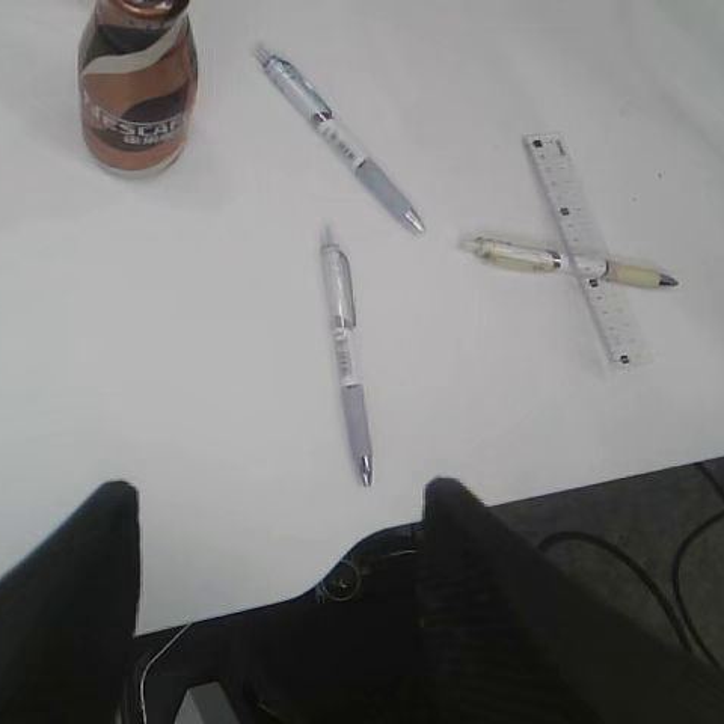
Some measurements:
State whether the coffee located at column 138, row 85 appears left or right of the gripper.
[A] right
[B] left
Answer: B
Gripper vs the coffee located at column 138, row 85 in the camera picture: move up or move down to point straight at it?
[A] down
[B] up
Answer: B
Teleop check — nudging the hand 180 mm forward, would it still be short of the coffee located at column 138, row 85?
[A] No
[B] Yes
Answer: B
